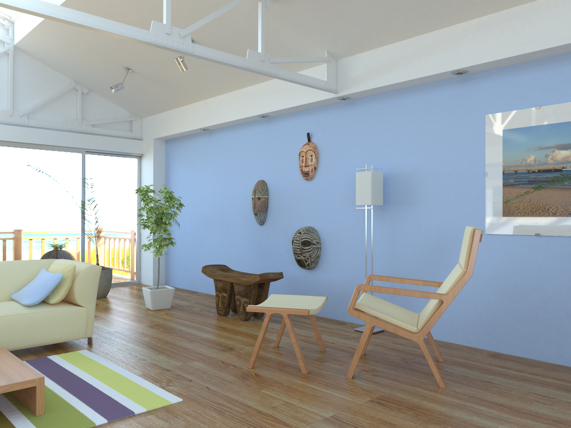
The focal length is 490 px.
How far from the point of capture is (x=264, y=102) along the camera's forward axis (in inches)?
218

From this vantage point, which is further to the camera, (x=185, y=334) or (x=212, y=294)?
(x=212, y=294)

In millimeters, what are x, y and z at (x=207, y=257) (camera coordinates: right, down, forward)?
(-1050, 591, 6677)

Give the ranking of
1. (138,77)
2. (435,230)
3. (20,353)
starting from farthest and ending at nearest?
(138,77) > (435,230) > (20,353)

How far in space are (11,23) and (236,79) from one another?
10.5 ft

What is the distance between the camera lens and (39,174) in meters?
6.64

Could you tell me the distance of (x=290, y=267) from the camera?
5502 mm

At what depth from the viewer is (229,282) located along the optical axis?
5.09 meters

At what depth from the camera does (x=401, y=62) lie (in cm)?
424

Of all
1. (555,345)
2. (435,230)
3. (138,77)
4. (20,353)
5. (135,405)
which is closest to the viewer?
(135,405)

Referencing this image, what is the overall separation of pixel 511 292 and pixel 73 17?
3.59 metres

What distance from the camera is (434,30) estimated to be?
4005mm

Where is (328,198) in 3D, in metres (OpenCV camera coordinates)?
(0.44, -0.16, 5.10)

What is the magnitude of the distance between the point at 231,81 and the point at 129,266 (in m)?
3.46

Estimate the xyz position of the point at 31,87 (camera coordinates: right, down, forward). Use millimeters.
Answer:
(-3387, -1684, 6594)

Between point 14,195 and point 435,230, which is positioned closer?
point 435,230

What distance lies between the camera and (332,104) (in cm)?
507

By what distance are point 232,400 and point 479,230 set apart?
176cm

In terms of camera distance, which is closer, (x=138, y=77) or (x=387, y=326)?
(x=387, y=326)

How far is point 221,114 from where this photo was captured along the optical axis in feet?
20.1

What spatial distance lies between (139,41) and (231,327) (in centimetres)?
262

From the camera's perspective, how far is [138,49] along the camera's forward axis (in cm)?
562

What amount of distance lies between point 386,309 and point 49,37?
511 cm
